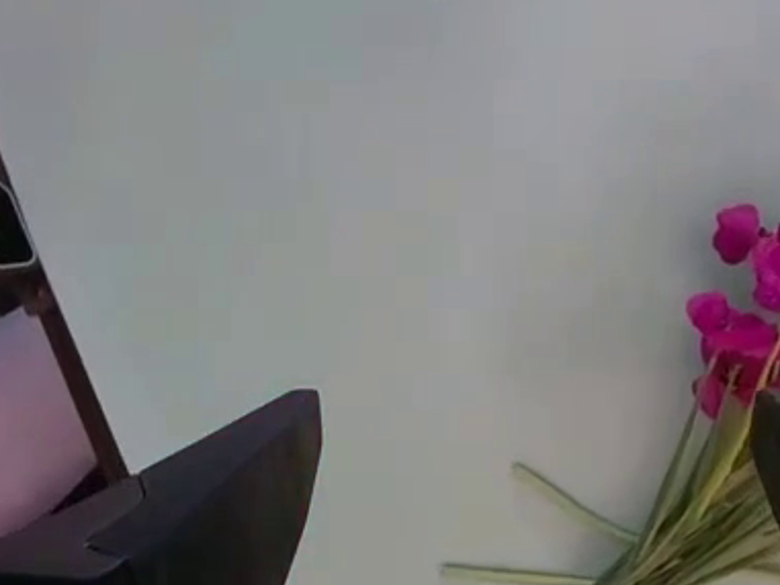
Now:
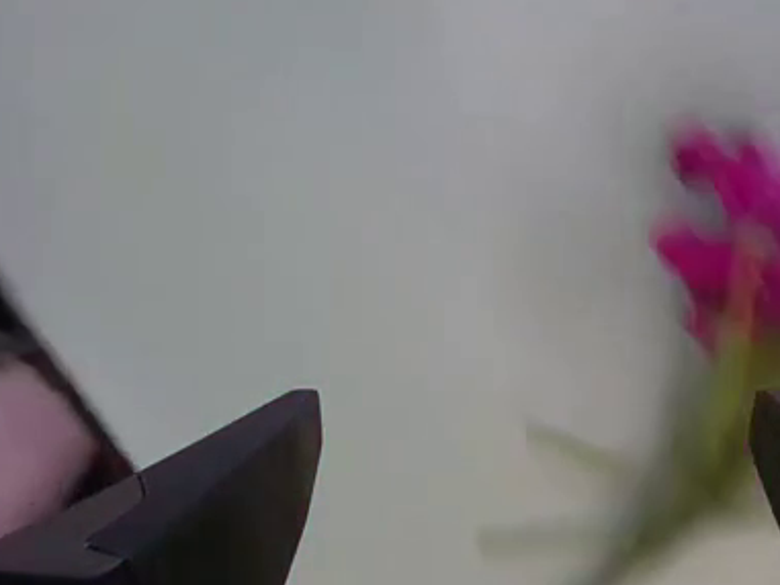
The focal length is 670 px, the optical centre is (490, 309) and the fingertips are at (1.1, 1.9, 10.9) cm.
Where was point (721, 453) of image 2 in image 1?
[706, 521]
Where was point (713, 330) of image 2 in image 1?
[725, 404]
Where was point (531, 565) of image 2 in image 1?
out of view
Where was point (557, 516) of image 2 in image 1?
[526, 558]
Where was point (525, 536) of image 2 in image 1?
[490, 570]
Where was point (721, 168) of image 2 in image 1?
[759, 241]
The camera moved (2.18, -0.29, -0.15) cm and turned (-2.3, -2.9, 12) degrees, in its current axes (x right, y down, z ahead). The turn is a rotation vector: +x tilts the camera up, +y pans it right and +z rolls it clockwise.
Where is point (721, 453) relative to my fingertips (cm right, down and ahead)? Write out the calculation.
Same point in image 1: (706, 521)
Lens distortion: small
Corrected for the turn = (706, 521) rotated by (2.3, 2.9, -12) degrees = (779, 442)
Disparity in x = 779 − 721 = 58 px
Pixels from centre = 779 − 490 = 289 px
Depth = (focal length × move right − pixels from centre × move ahead) ÷ disparity = (670 × 2.18 − 289 × (-0.15)) ÷ 58 = (1460.6 − (-43.35)) ÷ 58 = 1503.95 ÷ 58 = 25.9 cm
Right of the camera = (x − centre x) × depth ÷ focal length = (721 − 490) × 25.9 ÷ 670 = 8.9 cm
Down from the camera = (y − centre y) × depth ÷ focal length = (453 − 309) × 25.9 ÷ 670 = 5.6 cm
Offset = (right, down, depth) − fingertips = (8.9, 5.6, 25.9) − (1.1, 1.9, 10.9) = (7.8, 3.7, 15.0) cm
Would closing now pinch that exact spot? no
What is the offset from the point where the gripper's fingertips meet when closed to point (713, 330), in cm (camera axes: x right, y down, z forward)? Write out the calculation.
Same point in image 1: (725, 404)
Lens distortion: small
Corrected for the turn = (725, 404) rotated by (2.3, 2.9, -12) degrees = (775, 323)
Disparity in x = 775 − 713 = 62 px
Pixels from centre = 775 − 490 = 285 px
Depth = (focal length × move right − pixels from centre × move ahead) ÷ disparity = (670 × 2.18 − 285 × (-0.15)) ÷ 62 = (1460.6 − (-42.75)) ÷ 62 = 1503.35 ÷ 62 = 24.2 cm
Right of the camera = (x − centre x) × depth ÷ focal length = (713 − 490) × 24.2 ÷ 670 = 8.1 cm
Down from the camera = (y − centre y) × depth ÷ focal length = (330 − 309) × 24.2 ÷ 670 = 0.8 cm
Offset = (right, down, depth) − fingertips = (8.1, 0.8, 24.2) − (1.1, 1.9, 10.9) = (7.0, -1.1, 13.3) cm
Would closing now pinch that exact spot? no
